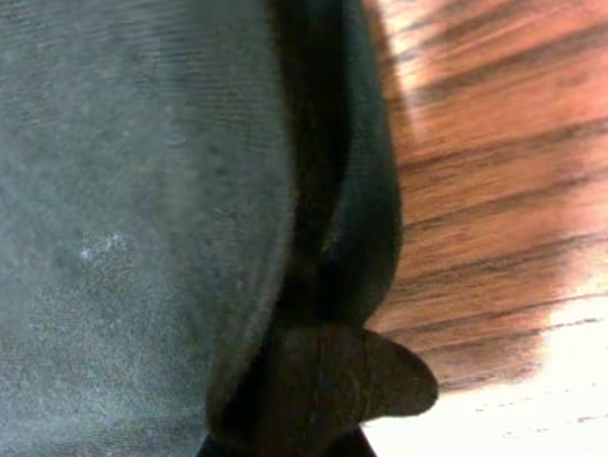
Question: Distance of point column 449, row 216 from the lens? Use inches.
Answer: 3.2 inches

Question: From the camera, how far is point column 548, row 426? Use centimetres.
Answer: 9.3 centimetres

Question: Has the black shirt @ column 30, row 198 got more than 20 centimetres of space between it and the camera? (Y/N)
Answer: N

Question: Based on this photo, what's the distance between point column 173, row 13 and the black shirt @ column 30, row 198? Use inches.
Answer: 1.7 inches

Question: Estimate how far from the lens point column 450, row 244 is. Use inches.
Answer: 3.3 inches

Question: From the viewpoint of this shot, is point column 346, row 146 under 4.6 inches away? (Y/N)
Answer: Y

